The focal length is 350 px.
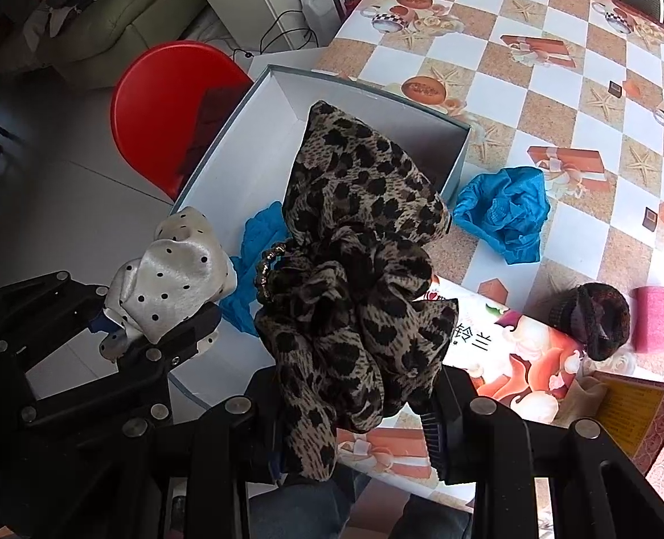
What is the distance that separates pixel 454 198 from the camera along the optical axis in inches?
12.62

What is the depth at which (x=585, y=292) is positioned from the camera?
22.3 cm

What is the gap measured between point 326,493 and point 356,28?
646 mm

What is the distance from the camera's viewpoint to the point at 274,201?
0.355 metres

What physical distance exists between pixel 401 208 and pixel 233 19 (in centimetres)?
128.6

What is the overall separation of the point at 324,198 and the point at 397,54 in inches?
14.70

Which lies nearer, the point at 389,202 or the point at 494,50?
the point at 389,202

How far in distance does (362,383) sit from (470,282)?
0.850 feet

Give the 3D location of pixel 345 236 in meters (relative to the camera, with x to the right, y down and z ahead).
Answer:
(0.004, -0.009, 0.100)

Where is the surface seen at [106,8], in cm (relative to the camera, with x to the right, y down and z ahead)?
(-80.5, -86.1, 75.9)

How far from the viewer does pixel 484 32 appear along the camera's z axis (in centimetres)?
34.8

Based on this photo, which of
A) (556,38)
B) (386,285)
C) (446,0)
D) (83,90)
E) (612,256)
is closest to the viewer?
(386,285)

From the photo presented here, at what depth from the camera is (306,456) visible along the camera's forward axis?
0.081 meters

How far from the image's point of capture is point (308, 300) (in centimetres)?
9.2

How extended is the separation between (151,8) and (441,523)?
154.8 centimetres

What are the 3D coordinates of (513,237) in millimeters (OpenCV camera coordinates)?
(160, -27, 280)

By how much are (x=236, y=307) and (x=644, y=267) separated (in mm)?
423

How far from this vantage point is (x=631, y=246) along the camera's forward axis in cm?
26.9

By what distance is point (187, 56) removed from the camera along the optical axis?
1.874ft

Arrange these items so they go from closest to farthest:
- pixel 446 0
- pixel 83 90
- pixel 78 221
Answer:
pixel 446 0 → pixel 78 221 → pixel 83 90

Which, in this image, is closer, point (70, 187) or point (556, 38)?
point (556, 38)

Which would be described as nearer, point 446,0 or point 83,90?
point 446,0

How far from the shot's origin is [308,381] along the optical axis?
89mm
